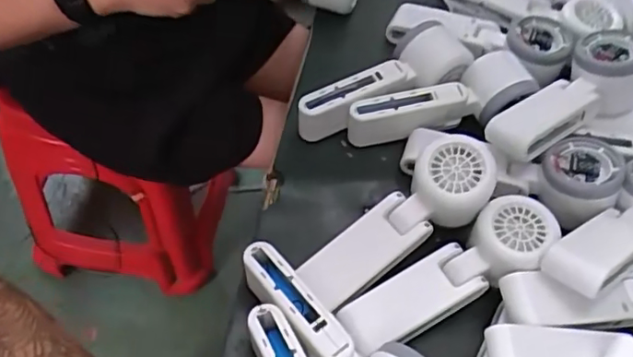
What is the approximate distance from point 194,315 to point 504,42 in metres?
0.90

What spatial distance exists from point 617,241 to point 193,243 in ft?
2.69

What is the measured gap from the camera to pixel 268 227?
435 millimetres

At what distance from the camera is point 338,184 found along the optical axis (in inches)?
18.97

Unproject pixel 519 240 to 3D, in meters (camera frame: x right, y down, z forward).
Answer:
(0.140, 0.043, 0.403)

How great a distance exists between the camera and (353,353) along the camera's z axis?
0.36 m

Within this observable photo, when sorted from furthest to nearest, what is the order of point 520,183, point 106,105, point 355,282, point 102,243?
point 102,243 > point 106,105 > point 520,183 > point 355,282

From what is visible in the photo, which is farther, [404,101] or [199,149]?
[199,149]

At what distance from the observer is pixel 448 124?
501mm

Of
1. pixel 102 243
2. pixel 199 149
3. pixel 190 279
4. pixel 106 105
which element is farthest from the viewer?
pixel 190 279

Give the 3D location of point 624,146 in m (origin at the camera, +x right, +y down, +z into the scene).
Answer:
(0.248, -0.026, 0.470)

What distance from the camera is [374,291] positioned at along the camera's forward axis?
407 millimetres

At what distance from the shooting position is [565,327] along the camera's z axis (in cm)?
38.0

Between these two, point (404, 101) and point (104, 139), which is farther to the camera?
point (104, 139)

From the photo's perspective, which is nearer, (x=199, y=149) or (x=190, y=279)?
(x=199, y=149)

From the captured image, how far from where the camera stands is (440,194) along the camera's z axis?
410 mm

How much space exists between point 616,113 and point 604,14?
0.11m

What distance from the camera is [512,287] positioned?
39.6 centimetres

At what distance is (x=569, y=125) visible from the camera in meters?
0.47

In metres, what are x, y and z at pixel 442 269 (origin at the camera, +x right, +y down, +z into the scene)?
(0.090, 0.065, 0.414)

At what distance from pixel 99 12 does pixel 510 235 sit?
42.3cm

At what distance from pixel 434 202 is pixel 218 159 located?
408mm
